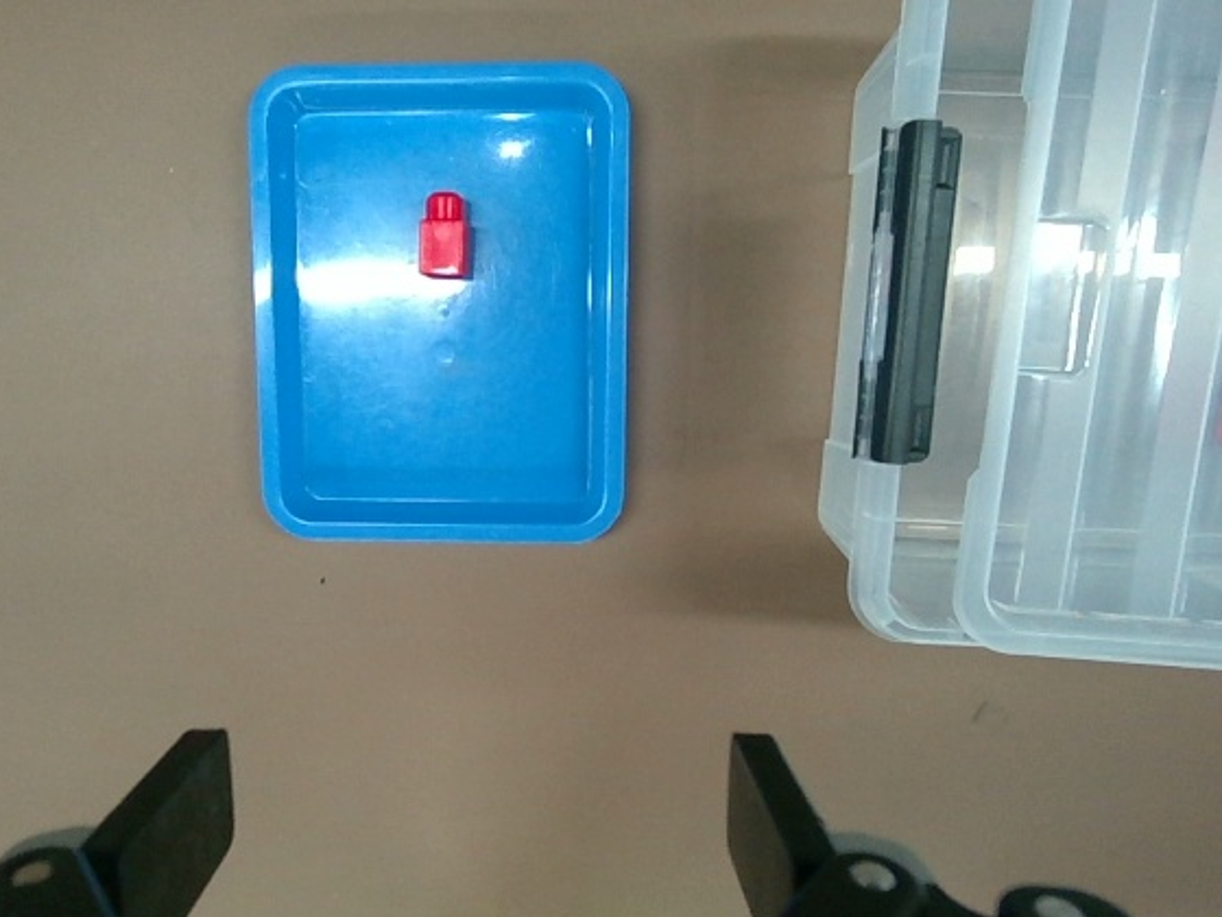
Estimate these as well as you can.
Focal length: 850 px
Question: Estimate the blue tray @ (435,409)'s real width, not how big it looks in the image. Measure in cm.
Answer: It measures about 26.5 centimeters.

